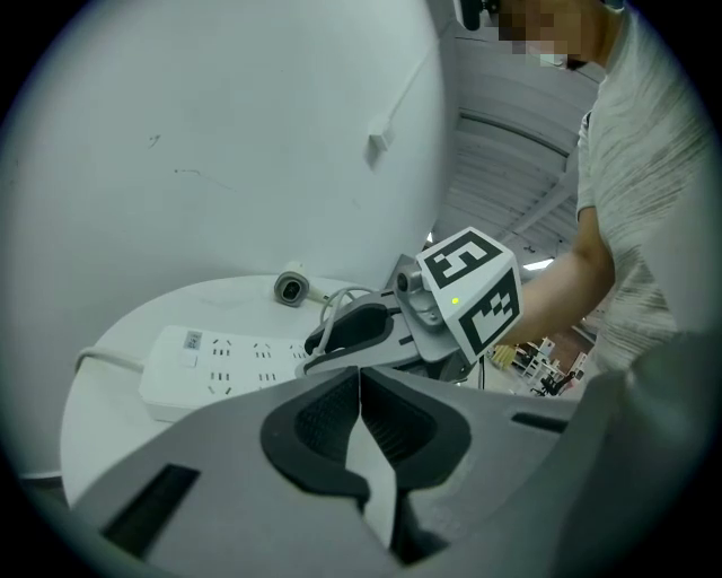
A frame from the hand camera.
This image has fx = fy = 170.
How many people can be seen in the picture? Just one person.
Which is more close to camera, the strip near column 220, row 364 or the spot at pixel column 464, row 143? the strip near column 220, row 364
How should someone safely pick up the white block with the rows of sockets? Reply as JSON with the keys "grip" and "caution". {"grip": "hold it firmly by the sides of its casing", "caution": "unplug it first if possible, keep anything metal out of the sockets and don't pull on the cord"}
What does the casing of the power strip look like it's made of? Hard white plastic.
